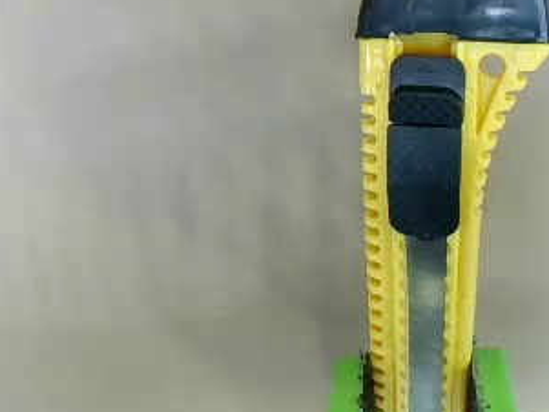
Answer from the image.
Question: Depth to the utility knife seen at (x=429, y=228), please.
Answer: 11.6cm

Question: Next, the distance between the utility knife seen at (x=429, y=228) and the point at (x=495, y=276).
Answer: 6.1cm

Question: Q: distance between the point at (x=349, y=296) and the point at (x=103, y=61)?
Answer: 9.0cm

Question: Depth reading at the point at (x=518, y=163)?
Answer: 15.4cm

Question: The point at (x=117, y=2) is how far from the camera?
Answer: 15.6cm

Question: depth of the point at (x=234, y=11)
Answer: 15.2cm

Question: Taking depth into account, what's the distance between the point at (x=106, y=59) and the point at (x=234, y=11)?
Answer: 3.6cm

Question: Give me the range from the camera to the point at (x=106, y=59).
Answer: 16.2cm

